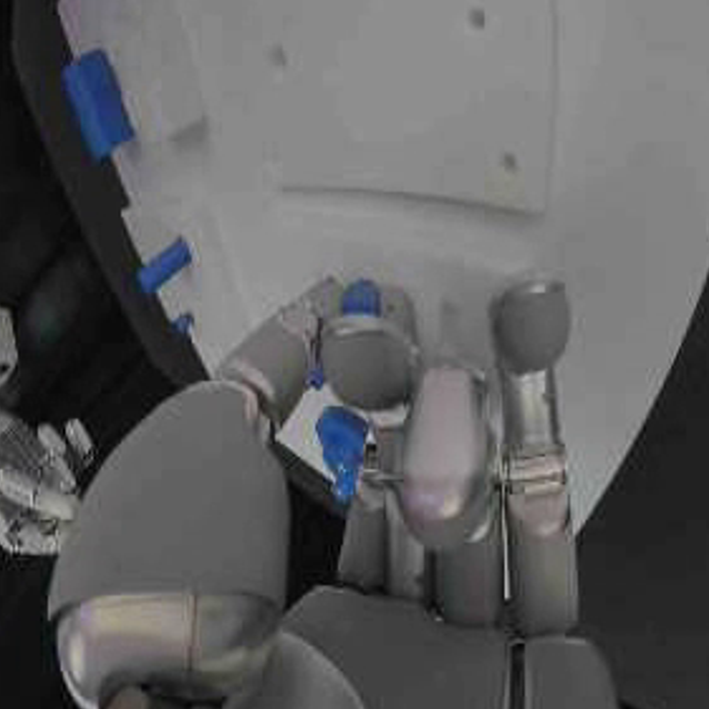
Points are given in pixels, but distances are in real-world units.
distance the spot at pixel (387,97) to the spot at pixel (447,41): 0.9 inches
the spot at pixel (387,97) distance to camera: 3.7 inches
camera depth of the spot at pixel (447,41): 3.0 inches
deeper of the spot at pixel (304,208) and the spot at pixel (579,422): the spot at pixel (304,208)
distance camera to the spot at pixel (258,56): 4.5 inches
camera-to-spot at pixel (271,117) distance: 5.0 inches
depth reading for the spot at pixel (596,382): 4.3 inches
